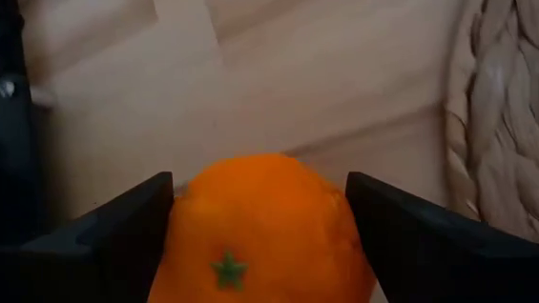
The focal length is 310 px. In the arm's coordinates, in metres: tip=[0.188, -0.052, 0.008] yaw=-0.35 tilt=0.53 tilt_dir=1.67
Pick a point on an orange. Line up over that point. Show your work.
Orange: at (257, 227)
Going straight down, the gripper lands at: (264, 188)
Offset right in the picture: about 0.003 m
Offset up in the picture: about -0.008 m
Picture right, in the arm's axes = (cos(yaw), sin(yaw)) = (cos(-0.35), sin(-0.35)) = (0.939, -0.343)
Picture up, in the arm's axes = (-sin(yaw), cos(yaw)) = (0.343, 0.939)
Move = offset right * picture right + offset up * picture up = 0.003 * (0.939, -0.343) + (-0.008) * (0.343, 0.939) = (0.000, -0.009) m
Goal = tip + move = (0.188, -0.052) + (0.000, -0.009) = (0.188, -0.061) m
Distance to move = sqrt(0.000^2 + (-0.009)^2) = 0.009 m
Lined up to begin with (within 0.02 m)? 0.009 < 0.02, so yes
